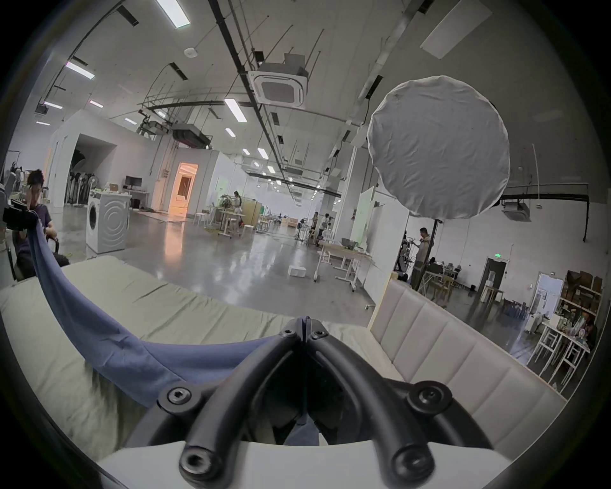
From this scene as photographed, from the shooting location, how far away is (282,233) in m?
7.228

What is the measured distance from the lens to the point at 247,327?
772 millimetres

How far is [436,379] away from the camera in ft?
1.358

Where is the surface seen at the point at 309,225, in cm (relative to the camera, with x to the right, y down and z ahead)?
(15.3, -78.2, 741.3)

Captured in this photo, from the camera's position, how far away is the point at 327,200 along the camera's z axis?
7384 millimetres

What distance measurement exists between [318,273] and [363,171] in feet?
13.245

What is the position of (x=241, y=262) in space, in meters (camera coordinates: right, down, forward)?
(-1.236, 0.343, 3.299)

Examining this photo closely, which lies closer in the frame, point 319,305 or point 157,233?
point 319,305

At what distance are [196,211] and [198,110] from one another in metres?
4.183

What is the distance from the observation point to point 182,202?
6.354 metres

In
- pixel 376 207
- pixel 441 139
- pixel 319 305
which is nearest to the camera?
pixel 441 139

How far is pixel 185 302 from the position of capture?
0.782m

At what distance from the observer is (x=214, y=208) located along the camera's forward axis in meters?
6.076

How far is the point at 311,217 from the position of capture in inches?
304.95

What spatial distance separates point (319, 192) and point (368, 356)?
732.2cm

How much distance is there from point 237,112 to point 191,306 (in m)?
4.857

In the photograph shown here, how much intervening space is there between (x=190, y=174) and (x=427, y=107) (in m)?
8.111

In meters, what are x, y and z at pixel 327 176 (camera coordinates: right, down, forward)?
(0.946, -2.987, 7.548)

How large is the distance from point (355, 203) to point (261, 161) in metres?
4.670

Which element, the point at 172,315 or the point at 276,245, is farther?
the point at 276,245

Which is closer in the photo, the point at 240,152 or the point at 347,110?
the point at 347,110

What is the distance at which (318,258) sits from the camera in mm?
5501

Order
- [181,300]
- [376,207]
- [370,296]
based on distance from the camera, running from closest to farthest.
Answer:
[181,300], [370,296], [376,207]
